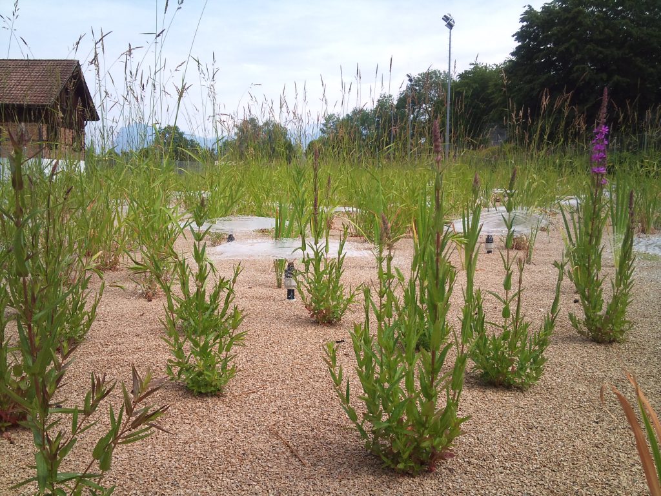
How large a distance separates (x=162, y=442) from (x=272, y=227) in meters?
3.10

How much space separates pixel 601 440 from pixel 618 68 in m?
23.4

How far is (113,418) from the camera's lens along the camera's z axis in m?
0.96

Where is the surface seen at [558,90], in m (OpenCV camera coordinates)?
(9.84, -6.83, 21.52)

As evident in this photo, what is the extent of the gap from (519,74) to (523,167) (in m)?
19.1

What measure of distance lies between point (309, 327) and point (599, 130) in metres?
1.59

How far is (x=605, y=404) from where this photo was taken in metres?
1.74

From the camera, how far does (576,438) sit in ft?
4.96

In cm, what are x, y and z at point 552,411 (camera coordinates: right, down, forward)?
(75, 55, 169)

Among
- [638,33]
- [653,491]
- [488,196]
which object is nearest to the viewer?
[653,491]

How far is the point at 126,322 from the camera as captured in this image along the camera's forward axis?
8.07 ft

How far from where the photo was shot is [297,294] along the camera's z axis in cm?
303

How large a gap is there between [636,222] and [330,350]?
4873 millimetres

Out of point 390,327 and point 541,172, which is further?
point 541,172

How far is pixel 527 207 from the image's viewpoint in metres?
5.41

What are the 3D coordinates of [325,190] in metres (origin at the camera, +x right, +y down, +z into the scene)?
(-0.04, -0.43, 3.77)

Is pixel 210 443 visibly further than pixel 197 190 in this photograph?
No

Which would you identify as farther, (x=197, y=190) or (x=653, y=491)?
(x=197, y=190)

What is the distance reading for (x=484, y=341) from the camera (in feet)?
6.11

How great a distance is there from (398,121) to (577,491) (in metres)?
5.32

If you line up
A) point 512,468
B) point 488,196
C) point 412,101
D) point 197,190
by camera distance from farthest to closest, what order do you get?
point 412,101 > point 488,196 > point 197,190 > point 512,468

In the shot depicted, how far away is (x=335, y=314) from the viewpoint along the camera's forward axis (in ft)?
8.08

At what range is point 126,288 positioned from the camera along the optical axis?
300 centimetres
